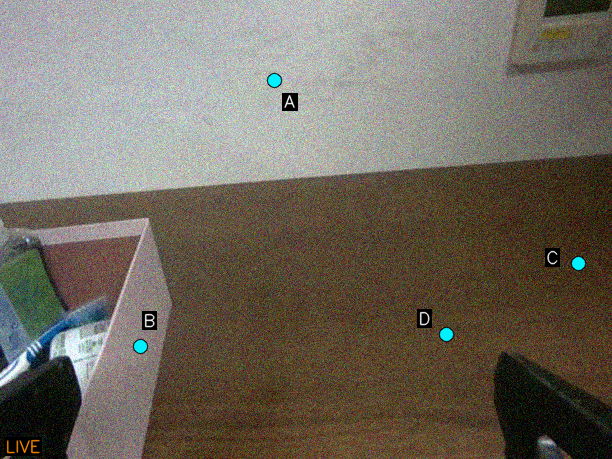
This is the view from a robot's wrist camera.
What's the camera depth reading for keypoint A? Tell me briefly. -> From the lens, keypoint A is about 56.4 cm away.
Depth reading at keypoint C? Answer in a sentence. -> The estimated depth of keypoint C from the camera is 41.8 cm.
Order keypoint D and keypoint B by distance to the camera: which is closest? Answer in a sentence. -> Looking at keypoint D and keypoint B, what sits nearer the lens is keypoint B.
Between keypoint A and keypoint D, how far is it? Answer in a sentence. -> Keypoint D and keypoint A sit about 39.7 cm from each other.
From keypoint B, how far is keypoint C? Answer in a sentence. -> The distance separating keypoint B and keypoint C is roughly 40.5 cm.
